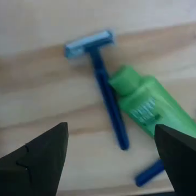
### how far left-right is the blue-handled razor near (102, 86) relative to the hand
Left: 4 mm.

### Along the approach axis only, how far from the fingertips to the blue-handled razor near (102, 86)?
60 mm.

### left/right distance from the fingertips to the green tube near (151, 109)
Right: 38 mm.

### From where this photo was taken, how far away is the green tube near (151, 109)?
154 mm.

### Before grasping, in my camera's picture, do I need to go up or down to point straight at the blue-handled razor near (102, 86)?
Up.

